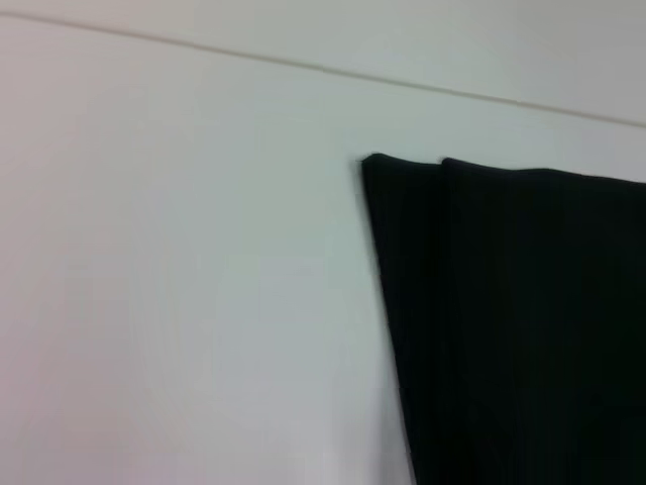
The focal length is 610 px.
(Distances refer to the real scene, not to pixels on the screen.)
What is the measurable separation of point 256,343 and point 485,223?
137mm

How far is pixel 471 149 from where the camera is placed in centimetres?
36.2

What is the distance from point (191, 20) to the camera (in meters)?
0.34

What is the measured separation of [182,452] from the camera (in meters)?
0.22

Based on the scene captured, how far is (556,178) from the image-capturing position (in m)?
0.36

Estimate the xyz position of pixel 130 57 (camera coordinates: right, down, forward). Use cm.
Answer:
(-9.4, -9.6, 31.6)

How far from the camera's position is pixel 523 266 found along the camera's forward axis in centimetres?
31.2

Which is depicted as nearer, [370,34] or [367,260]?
[367,260]

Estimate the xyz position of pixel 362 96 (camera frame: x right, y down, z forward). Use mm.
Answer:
(27, -86, 357)

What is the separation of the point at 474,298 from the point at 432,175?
7.4 centimetres

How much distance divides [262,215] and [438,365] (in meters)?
0.10

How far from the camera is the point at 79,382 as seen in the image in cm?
22.3

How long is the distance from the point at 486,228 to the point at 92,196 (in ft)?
0.62

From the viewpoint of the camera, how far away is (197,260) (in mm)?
265

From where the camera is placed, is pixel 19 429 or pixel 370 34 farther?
pixel 370 34

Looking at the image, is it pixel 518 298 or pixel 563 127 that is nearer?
pixel 518 298

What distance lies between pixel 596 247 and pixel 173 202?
0.753 feet

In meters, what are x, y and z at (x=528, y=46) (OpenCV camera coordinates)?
(0.151, -0.142, 0.443)

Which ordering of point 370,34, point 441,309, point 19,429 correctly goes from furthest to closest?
point 370,34
point 441,309
point 19,429

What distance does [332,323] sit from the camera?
0.27 metres

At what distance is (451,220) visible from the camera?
31.1cm

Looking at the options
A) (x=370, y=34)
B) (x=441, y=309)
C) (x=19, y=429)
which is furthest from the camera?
(x=370, y=34)

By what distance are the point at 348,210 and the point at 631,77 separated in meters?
0.29
